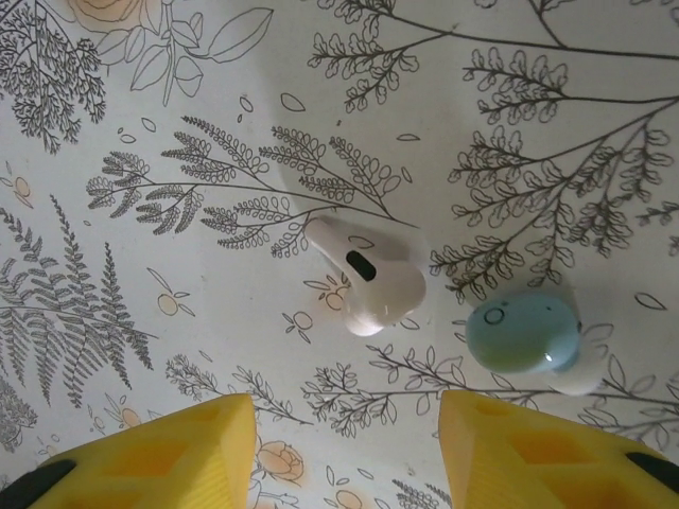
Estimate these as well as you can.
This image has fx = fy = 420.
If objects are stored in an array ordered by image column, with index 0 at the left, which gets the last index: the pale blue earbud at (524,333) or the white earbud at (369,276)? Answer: the pale blue earbud
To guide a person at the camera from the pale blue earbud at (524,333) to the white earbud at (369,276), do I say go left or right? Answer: left
